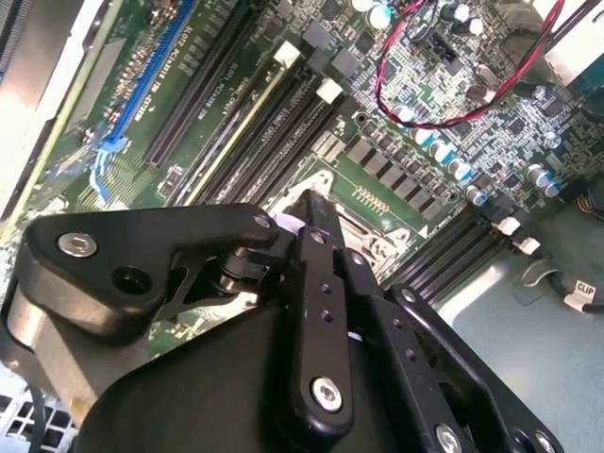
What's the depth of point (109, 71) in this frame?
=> 3.8 in.
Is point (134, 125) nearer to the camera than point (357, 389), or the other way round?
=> Point (357, 389).
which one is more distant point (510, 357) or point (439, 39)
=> Point (510, 357).
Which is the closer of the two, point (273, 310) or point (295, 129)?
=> Point (273, 310).
